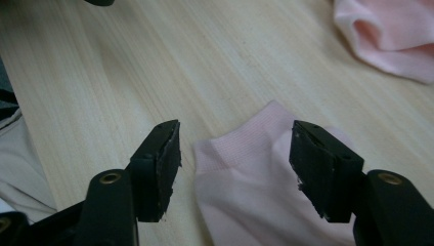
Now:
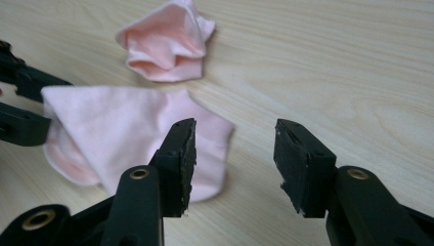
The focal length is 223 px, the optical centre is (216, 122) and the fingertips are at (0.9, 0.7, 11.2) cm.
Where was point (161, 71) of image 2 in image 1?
[370, 47]
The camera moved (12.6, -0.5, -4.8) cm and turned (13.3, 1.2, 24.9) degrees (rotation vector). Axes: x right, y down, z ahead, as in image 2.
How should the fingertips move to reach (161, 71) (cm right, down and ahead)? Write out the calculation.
Match in image 1: (370, 47)
Lens distortion: small
With the camera's turn undone = (370, 47) rotated by (-13.3, -1.2, -24.9) degrees = (321, 50)
Shift in x = 321 - 161 = 160 px
Pixels from centre = 321 - 216 = 105 px
Depth = (focal length * move right - pixels from centre * move ahead) / shift = (223 * 12.6 - 105 * (-4.8)) / 160 = (2809.8 - (-504)) / 160 = 3313.8 / 160 = 20.7 cm
Right of the camera = (x - centre x) * depth / focal length = (161 - 216) * 20.7 / 223 = -5.1 cm
Down from the camera = (y - centre y) * depth / focal length = (71 - 122) * 20.7 / 223 = -4.7 cm
From the fingertips = (right, down, depth) - fingertips = (-5.1, -4.7, 20.7) - (0.9, 0.7, 11.2) = (-6.0, -5.4, 9.5) cm
Between the fingers? no
